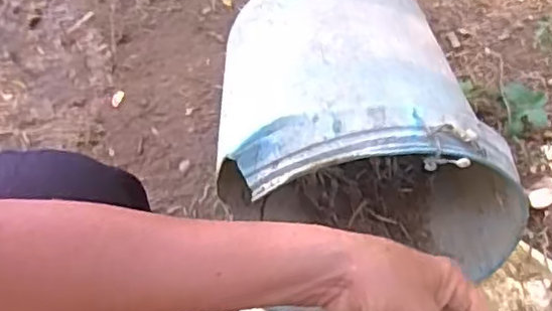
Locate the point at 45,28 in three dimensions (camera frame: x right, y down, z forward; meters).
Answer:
(-0.407, -0.227, 1.229)

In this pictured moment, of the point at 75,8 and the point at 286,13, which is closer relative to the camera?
the point at 286,13

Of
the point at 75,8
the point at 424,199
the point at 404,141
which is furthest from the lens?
the point at 75,8

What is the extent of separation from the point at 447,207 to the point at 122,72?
0.599 meters

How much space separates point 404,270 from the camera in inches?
14.64

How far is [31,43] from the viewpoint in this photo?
3.998 feet

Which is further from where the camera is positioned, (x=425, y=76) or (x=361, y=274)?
(x=425, y=76)

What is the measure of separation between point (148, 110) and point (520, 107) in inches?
22.24

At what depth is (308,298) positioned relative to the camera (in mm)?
379

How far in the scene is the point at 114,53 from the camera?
1147mm

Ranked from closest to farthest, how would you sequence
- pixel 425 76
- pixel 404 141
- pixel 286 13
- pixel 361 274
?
pixel 361 274 < pixel 404 141 < pixel 425 76 < pixel 286 13

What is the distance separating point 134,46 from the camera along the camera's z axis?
1.139 metres

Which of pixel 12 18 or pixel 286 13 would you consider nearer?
pixel 286 13

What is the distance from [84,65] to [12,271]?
86.4cm

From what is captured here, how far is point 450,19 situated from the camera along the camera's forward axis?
1.005 meters

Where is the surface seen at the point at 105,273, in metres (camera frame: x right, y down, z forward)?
(-0.086, 0.060, 0.346)

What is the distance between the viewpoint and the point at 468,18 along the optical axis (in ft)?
3.274

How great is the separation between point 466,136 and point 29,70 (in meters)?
0.860

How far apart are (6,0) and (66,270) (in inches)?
43.21

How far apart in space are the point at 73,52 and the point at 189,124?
29.4cm

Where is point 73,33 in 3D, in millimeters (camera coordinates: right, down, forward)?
(-351, -213, 1194)

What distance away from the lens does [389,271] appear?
369 millimetres

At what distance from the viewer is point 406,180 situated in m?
0.809
